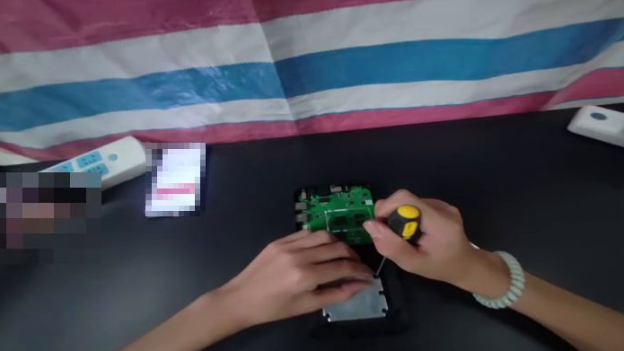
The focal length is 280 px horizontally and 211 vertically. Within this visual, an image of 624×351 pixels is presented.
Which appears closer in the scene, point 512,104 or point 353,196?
point 353,196

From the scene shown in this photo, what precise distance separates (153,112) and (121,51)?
0.136m

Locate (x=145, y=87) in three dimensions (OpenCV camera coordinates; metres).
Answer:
(-0.212, -0.150, 0.353)

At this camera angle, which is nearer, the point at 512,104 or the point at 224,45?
the point at 224,45

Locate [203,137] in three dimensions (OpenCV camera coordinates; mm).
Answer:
(-185, -87, 481)

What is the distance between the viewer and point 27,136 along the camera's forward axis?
17.33 inches

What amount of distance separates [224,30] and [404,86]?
0.245 m

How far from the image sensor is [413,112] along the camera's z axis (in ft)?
1.432

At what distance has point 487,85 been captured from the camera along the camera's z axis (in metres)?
0.366

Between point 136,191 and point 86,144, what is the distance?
15.2 cm

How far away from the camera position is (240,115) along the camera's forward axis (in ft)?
1.402

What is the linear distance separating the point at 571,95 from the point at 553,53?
0.187 metres

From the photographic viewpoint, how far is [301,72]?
0.346 metres

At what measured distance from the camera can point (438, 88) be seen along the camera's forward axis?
0.376 meters

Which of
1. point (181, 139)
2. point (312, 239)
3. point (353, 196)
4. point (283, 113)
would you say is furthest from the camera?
point (181, 139)

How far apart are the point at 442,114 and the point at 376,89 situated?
143 mm

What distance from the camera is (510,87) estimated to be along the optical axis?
0.380 meters

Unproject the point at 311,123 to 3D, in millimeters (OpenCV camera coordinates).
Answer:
(0, -114, 455)

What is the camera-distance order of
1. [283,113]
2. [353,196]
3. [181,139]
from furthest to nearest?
[181,139] > [283,113] > [353,196]

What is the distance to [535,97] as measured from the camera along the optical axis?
0.421m

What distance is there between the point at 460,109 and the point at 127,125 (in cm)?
53.4

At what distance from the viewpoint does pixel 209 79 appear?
0.345 m

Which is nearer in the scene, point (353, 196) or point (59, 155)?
point (353, 196)
